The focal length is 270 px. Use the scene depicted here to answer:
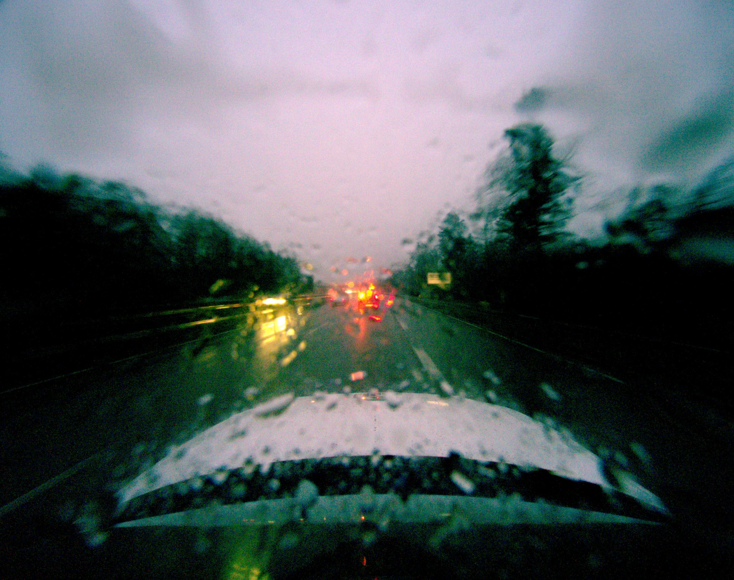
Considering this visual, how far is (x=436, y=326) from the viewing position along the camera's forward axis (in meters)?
42.6

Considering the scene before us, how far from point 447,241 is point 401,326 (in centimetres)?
3363

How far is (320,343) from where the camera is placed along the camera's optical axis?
319 inches

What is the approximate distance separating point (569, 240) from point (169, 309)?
28230 mm

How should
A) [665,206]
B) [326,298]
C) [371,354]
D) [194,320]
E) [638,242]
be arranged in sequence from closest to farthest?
[371,354] → [194,320] → [638,242] → [665,206] → [326,298]

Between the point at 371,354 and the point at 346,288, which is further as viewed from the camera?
the point at 346,288

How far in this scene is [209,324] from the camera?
12945 millimetres

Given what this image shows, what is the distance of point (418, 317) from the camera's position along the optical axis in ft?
142

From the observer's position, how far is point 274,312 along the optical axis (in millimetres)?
19572

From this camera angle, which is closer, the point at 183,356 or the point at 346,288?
the point at 183,356

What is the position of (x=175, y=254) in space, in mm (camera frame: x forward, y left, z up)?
(31383, 22404, 3840)

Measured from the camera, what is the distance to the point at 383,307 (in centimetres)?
1927

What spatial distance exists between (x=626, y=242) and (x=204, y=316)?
2001cm

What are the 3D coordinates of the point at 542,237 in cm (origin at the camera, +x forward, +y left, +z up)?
(2960, -1842, 538)

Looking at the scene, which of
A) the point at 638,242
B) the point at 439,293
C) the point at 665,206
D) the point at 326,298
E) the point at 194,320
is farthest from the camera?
the point at 439,293

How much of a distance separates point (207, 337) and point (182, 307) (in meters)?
1.64

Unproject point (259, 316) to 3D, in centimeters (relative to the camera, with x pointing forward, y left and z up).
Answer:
(1634, 668, -163)

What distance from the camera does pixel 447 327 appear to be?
4246 cm

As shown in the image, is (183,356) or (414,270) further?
(414,270)

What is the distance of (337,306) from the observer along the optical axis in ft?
92.9

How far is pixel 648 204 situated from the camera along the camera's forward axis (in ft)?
44.4

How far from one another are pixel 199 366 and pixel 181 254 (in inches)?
1267

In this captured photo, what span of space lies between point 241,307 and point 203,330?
4271 mm
